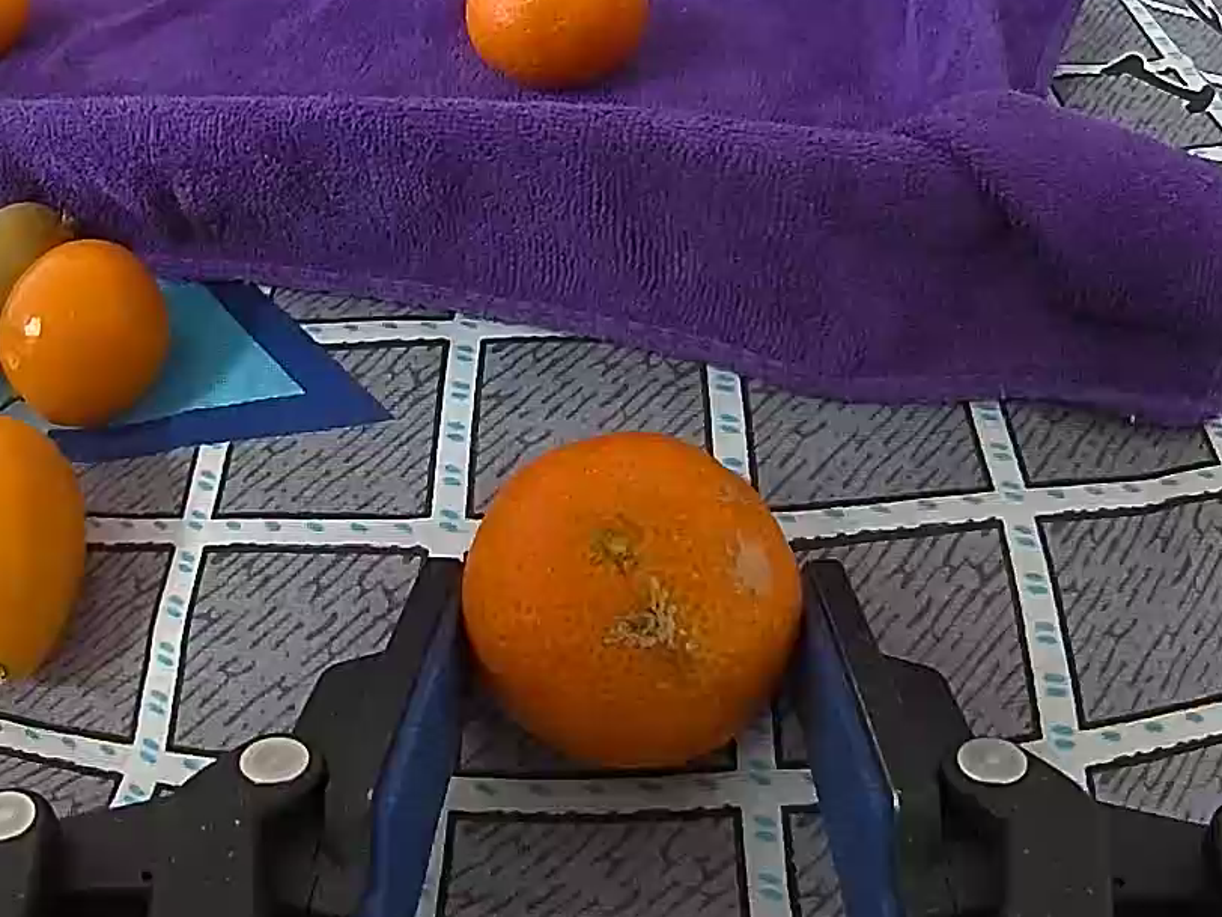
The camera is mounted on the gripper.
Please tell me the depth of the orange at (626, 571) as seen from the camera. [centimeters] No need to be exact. 10 cm
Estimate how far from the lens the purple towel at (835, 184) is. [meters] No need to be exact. 0.13 m
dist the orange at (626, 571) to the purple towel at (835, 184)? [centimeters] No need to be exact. 7 cm
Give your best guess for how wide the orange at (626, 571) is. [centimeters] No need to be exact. 4 cm
